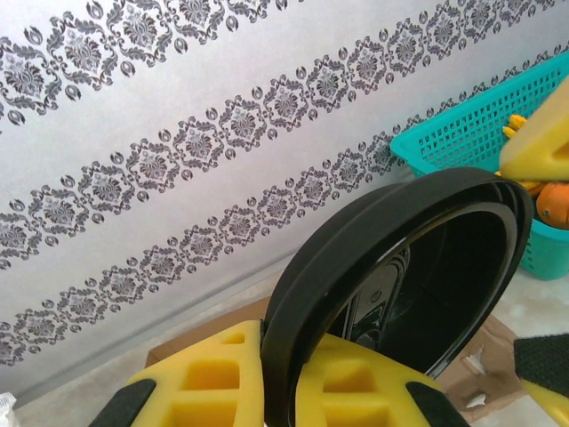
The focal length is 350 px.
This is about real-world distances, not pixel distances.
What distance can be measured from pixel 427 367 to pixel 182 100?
36.5 cm

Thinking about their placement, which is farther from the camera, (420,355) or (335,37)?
(335,37)

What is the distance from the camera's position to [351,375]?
7.3 centimetres

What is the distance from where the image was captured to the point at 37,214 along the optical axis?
0.396 m

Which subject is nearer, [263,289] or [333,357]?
[333,357]

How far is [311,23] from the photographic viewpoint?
15.74 inches

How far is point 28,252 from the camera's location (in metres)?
0.412

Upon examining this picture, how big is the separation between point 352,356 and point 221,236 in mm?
431

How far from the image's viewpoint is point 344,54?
431mm

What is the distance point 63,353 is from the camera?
1.627 feet

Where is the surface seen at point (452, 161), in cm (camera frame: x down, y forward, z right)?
(-8.1, 51.6, 25.9)

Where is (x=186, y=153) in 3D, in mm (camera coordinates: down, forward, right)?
(-76, 422, -111)

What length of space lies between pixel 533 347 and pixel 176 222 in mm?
420

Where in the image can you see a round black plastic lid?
(401, 276)

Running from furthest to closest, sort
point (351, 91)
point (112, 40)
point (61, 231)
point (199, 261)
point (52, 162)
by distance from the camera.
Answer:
point (199, 261)
point (351, 91)
point (61, 231)
point (52, 162)
point (112, 40)

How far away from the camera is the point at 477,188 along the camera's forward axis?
0.238ft

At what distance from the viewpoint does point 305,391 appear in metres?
0.062

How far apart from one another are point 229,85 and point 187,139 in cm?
8.0
